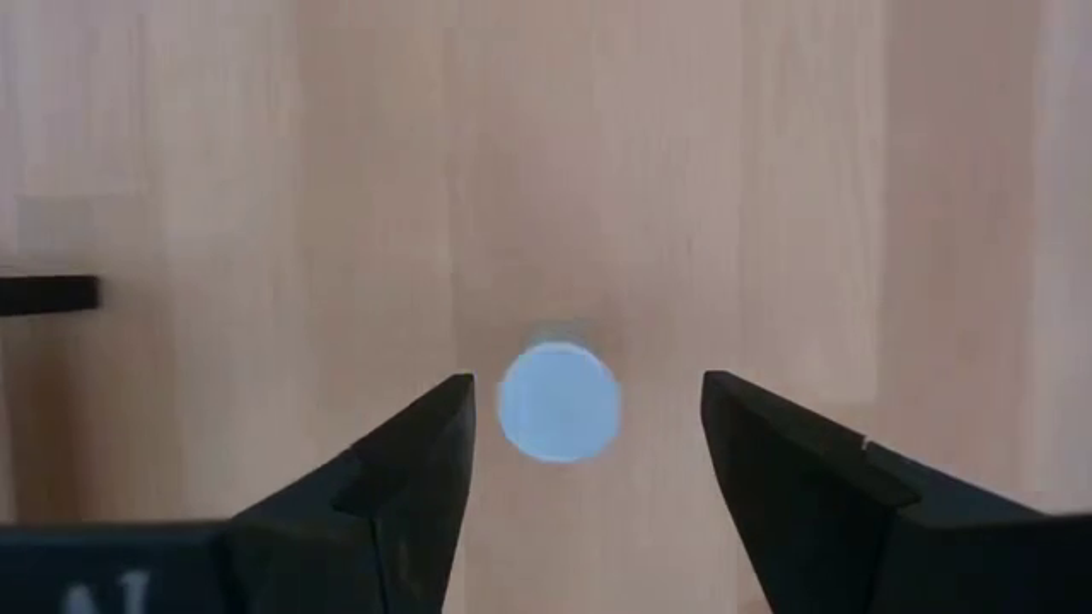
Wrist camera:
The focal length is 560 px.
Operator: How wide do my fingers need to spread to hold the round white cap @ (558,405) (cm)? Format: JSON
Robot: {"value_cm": 2.6}
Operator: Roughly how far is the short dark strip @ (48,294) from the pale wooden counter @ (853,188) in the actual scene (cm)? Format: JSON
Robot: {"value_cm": 25.1}
